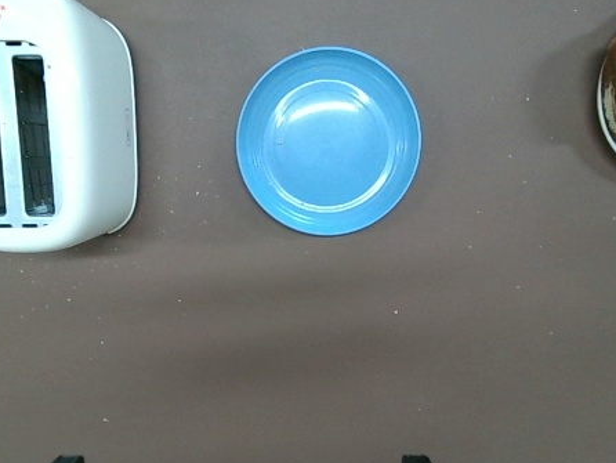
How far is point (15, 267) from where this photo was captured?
0.61 m

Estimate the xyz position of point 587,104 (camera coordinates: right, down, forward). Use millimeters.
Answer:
(311, -141, 620)

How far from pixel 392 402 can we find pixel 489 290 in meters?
0.18

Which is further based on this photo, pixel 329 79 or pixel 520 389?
pixel 520 389

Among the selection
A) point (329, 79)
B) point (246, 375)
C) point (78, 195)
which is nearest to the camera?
point (78, 195)

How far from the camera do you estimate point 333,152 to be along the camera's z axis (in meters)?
0.60

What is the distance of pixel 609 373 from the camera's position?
668mm

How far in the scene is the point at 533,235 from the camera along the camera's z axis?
63.7 centimetres

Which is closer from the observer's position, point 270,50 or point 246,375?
point 270,50

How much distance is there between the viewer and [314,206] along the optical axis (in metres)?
0.61

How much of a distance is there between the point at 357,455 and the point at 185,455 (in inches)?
8.54

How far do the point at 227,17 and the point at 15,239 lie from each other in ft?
1.05

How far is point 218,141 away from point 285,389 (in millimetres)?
306

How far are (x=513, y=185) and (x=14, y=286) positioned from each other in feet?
1.94

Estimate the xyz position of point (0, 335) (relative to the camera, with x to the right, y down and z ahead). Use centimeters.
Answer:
(-37.1, 12.4, 61.7)

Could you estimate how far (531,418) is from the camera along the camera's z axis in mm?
671

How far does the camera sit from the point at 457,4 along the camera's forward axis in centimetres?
59.5

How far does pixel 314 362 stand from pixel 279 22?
0.39 meters

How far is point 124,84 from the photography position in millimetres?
545

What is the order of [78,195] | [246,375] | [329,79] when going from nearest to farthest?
[78,195] < [329,79] < [246,375]

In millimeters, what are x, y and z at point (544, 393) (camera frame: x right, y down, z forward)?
(294, 201, 667)

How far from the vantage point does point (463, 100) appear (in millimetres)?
610
